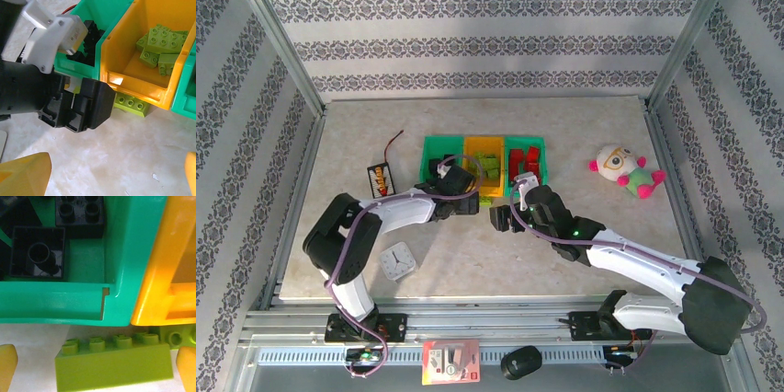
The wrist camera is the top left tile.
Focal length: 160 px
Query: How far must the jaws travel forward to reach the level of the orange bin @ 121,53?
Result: 0.213 m
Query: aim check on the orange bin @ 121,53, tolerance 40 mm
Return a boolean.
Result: True
